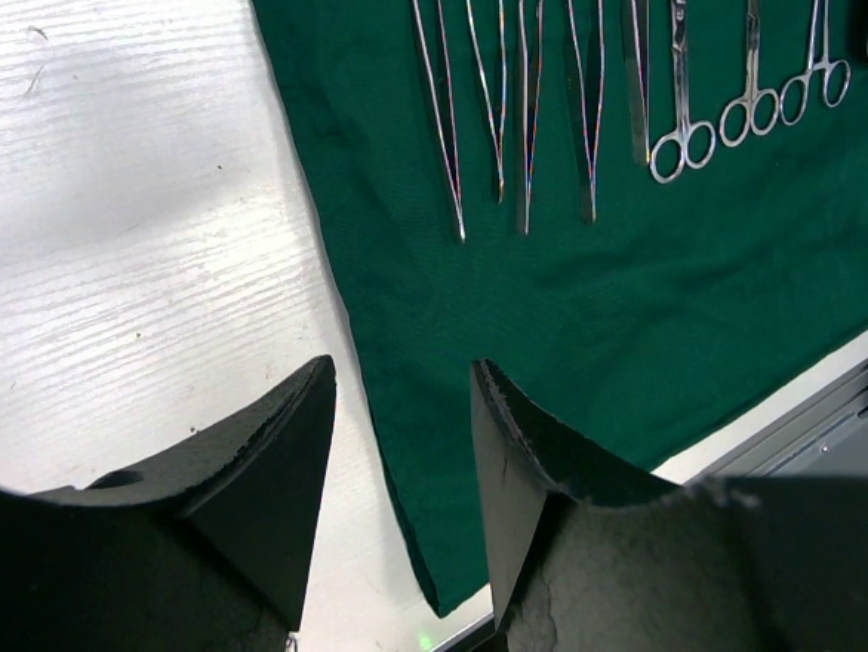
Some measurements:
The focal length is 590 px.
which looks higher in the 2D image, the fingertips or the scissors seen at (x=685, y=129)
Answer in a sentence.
The scissors seen at (x=685, y=129) is higher in the 2D image.
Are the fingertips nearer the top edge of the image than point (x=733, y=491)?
Yes.
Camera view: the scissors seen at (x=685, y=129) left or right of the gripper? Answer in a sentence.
Relative to the gripper, the scissors seen at (x=685, y=129) is on the right.
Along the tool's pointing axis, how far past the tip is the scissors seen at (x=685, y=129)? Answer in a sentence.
Depth-wise, along the approach, the scissors seen at (x=685, y=129) lies in front of the fingers by 208 millimetres.
